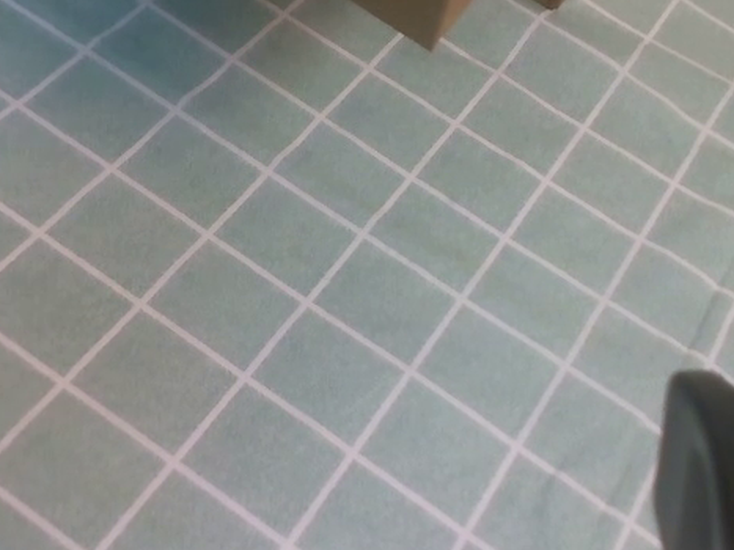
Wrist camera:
the depth at the spot at pixel [554, 91]? 44.8 cm
Looking at this photo, what's the depth of the spot at pixel [695, 549]? 6.9 cm
Say the depth of the spot at pixel [27, 425]. 32.2 cm
Distance from the spot at pixel [554, 91] to the spot at pixel [27, 425]? 27.5 cm
Can you tell how far the spot at pixel [294, 190] is from the camera? 39.0 cm
